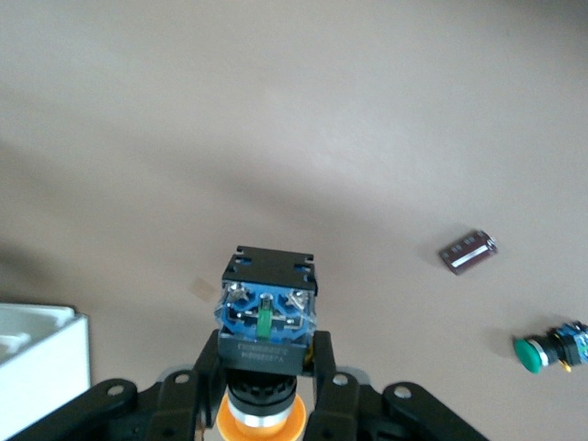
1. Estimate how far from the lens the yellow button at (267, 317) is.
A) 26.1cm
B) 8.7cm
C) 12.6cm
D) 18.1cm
C
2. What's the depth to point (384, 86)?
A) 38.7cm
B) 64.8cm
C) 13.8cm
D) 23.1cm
A
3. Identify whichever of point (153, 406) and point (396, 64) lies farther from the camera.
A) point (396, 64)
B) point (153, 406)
A
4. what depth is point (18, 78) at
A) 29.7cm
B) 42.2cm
B
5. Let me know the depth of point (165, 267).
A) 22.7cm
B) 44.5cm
B
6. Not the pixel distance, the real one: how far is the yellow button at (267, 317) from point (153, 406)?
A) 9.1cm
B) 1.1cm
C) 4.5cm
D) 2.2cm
C
